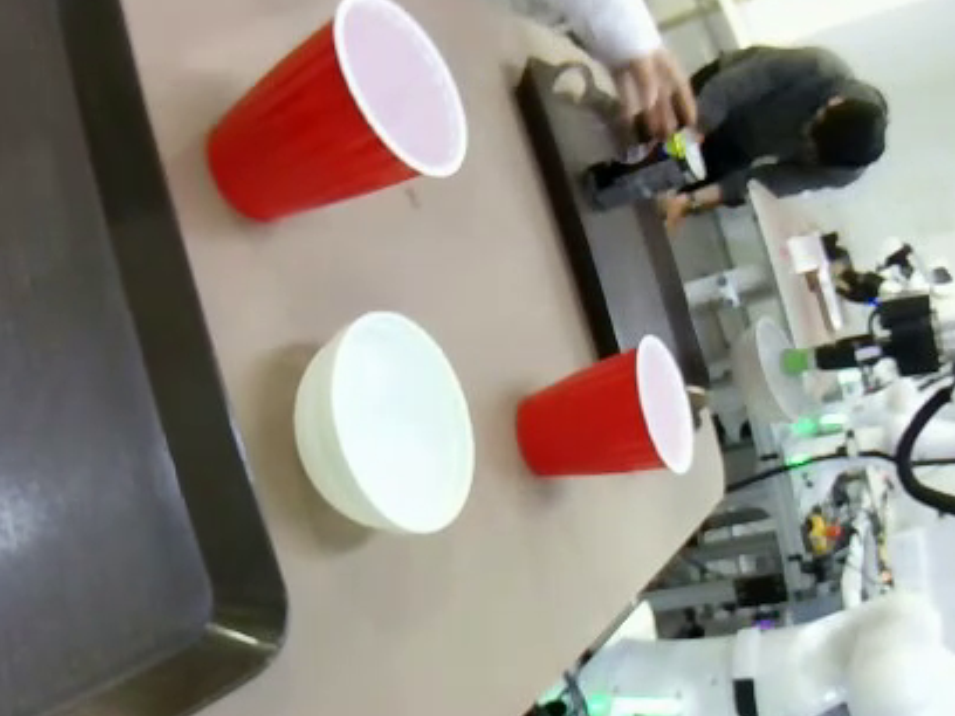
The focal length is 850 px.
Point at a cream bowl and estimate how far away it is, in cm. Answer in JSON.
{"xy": [389, 422], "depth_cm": 43.5}
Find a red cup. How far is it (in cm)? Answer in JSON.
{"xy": [335, 111], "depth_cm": 35.1}
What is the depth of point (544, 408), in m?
0.59
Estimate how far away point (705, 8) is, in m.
3.38
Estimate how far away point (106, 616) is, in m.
0.33
